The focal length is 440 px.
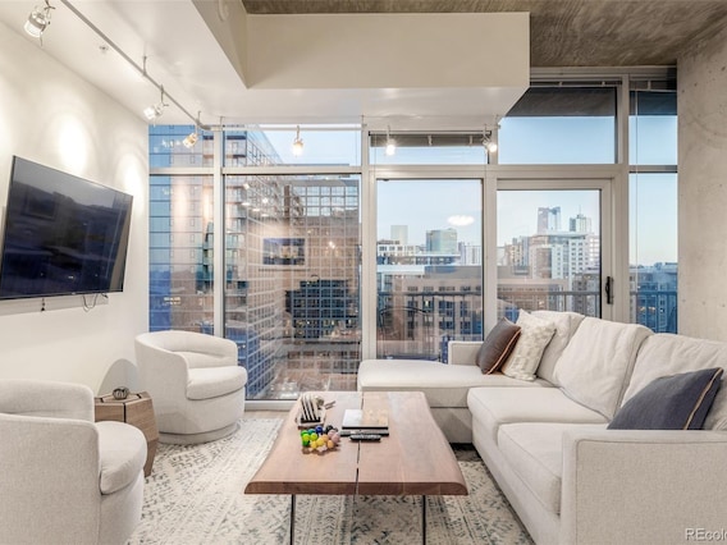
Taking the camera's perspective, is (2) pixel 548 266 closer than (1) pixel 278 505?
No

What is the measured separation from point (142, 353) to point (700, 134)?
460 cm

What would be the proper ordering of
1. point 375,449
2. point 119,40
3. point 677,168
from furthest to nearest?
point 677,168
point 119,40
point 375,449

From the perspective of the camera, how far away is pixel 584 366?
2.63 m

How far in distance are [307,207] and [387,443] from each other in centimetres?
263

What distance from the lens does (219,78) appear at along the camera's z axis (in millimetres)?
3061

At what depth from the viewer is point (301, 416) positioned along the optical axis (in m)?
2.42

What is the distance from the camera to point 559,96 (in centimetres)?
415

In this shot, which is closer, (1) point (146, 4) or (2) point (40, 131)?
(1) point (146, 4)

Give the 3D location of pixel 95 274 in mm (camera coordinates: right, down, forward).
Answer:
(-1859, 13, 3049)

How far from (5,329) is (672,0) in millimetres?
4640

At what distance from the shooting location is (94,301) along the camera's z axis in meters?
3.18

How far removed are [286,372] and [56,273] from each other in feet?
7.14

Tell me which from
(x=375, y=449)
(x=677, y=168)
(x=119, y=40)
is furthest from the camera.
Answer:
(x=677, y=168)

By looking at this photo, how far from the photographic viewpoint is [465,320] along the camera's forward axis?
4207 mm

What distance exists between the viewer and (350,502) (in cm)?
240

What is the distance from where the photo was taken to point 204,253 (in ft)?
13.8

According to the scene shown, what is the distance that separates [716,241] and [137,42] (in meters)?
4.24

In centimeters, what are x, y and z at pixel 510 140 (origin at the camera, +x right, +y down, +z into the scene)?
(137, -123, 415)

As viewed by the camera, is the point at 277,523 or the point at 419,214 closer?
the point at 277,523

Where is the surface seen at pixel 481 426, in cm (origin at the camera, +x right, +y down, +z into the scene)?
(73, 95, 274)

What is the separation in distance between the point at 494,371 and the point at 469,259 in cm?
120

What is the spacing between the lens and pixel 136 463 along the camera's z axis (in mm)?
1891
